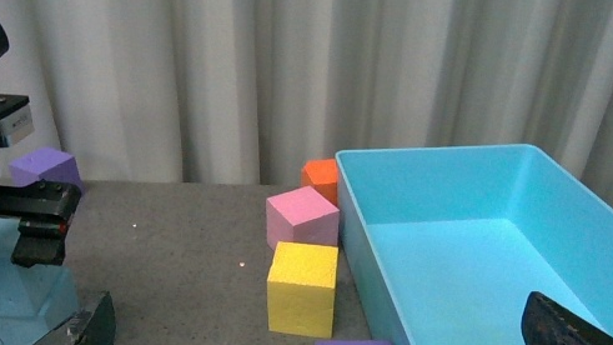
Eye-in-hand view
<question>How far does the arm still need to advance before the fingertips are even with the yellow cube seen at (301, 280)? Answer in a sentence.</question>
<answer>The approach-axis offset between the TCP and the yellow cube seen at (301, 280) is 256 millimeters.</answer>
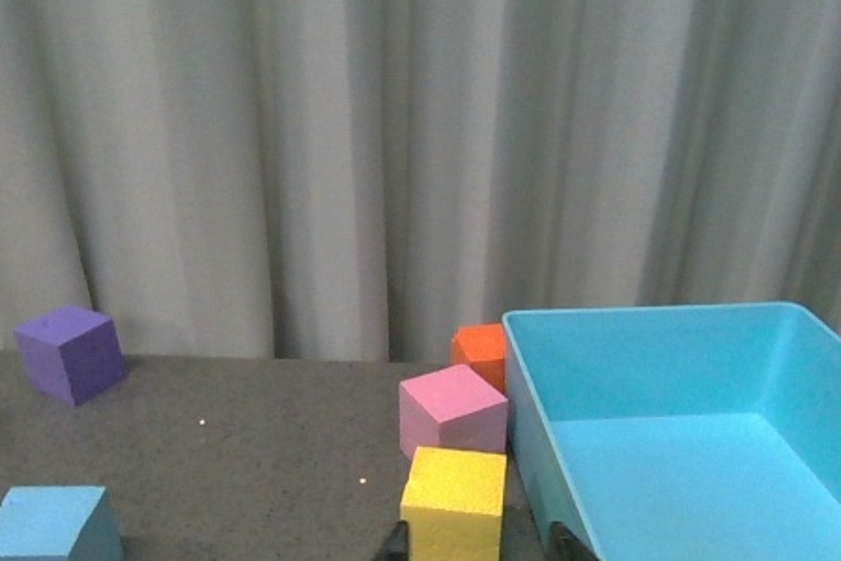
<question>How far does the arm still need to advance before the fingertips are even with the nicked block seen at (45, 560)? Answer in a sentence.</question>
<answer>The approach-axis offset between the TCP and the nicked block seen at (45, 560) is 219 millimeters.</answer>
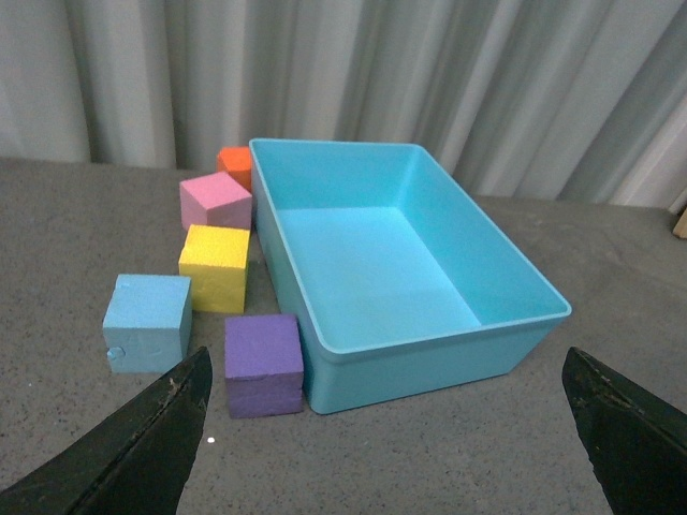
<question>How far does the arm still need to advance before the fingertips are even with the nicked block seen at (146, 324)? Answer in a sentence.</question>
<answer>The approach-axis offset between the TCP and the nicked block seen at (146, 324) is 182 millimeters.</answer>
